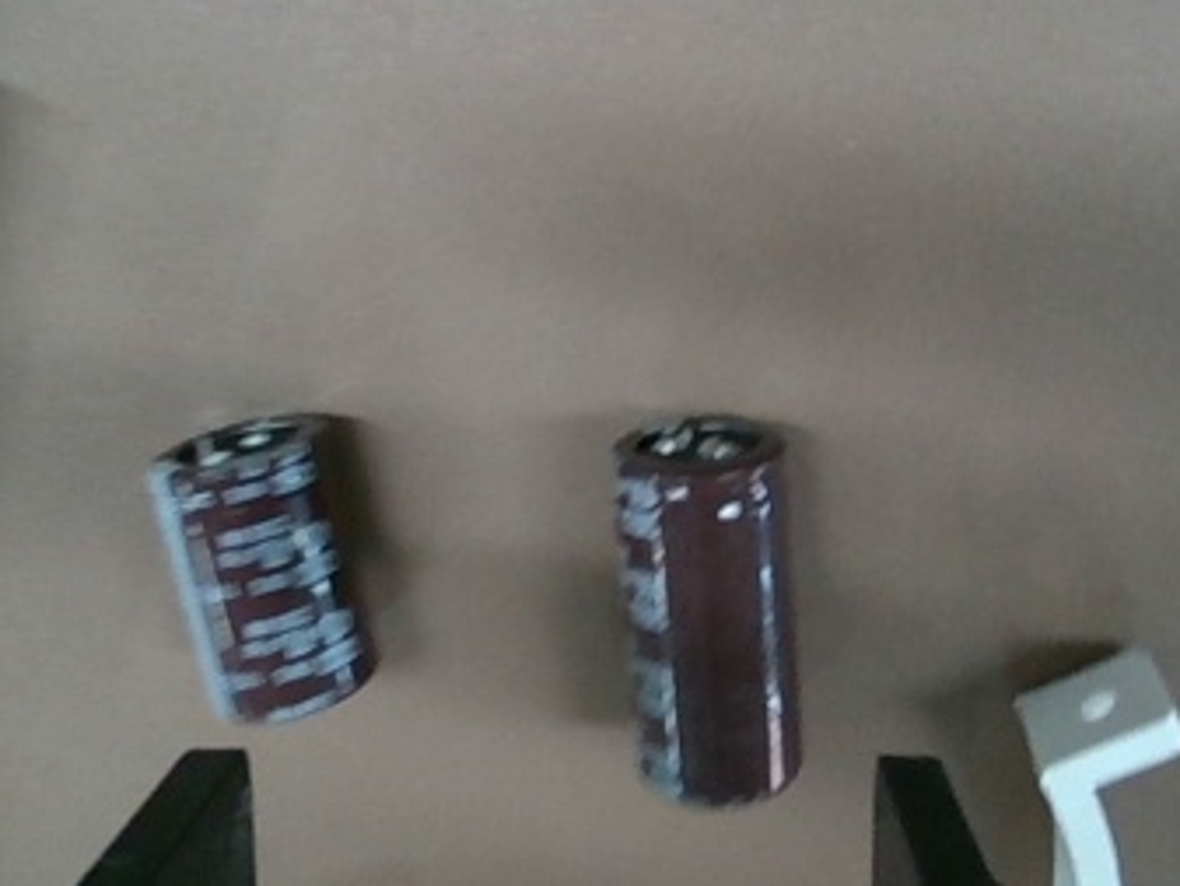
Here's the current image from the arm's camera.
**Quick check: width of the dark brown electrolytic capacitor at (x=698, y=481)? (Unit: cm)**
Probably around 2.7 cm.

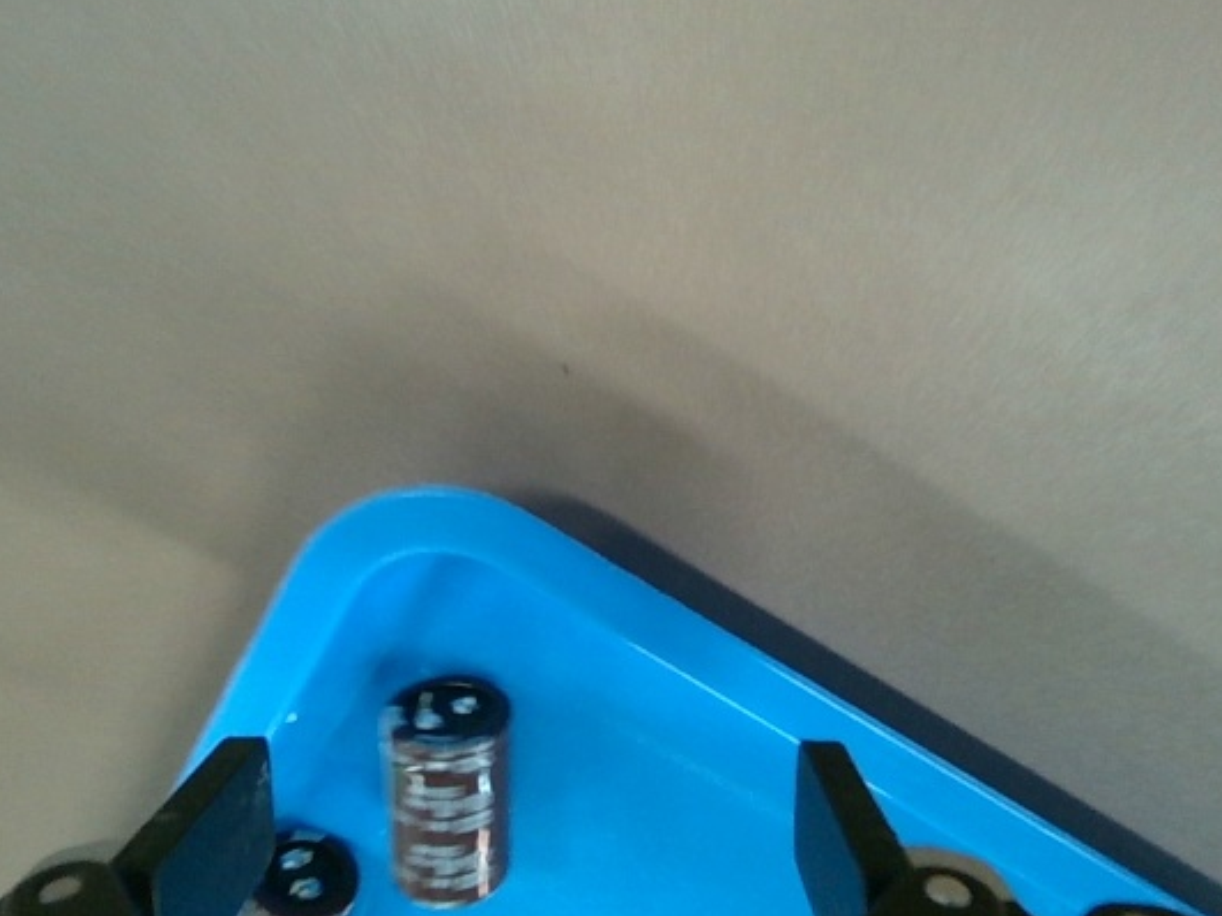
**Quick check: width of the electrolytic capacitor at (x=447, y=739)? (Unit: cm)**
Probably around 2.6 cm.

